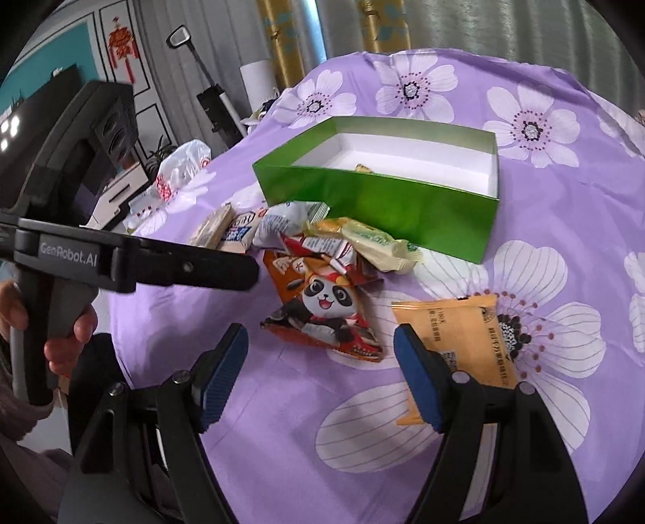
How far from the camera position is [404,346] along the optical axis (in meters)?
0.100

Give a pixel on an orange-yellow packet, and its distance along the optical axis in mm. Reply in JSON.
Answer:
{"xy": [463, 339], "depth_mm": 126}

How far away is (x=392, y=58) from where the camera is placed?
42.7 cm

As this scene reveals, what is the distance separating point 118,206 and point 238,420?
2173mm

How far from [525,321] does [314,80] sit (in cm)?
77.1

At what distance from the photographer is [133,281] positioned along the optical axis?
6.2 centimetres

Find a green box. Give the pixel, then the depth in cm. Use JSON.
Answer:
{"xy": [382, 210], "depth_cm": 22.0}

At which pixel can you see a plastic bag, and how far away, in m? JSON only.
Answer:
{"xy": [181, 169], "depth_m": 0.731}

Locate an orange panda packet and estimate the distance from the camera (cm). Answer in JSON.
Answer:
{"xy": [322, 310], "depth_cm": 14.3}

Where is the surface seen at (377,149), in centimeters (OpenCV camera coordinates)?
(8.9, -18.9, 37.6)

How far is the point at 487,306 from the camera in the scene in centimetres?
14.9

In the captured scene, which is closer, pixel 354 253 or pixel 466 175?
pixel 354 253

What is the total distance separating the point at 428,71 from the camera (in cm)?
40.8

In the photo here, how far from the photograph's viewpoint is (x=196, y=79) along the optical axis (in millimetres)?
1257

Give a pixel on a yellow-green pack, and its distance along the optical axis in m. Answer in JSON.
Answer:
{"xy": [374, 242], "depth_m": 0.183}

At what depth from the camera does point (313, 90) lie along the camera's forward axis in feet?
1.986

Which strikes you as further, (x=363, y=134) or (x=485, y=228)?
(x=363, y=134)

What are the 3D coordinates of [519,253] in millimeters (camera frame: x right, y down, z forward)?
(194, -10, 190)

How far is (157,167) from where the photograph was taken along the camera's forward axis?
1.764 m

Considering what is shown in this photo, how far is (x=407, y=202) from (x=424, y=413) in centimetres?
16.9

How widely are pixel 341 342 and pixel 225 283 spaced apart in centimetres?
7.8

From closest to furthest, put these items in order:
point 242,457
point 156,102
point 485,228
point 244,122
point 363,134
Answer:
1. point 242,457
2. point 485,228
3. point 363,134
4. point 244,122
5. point 156,102
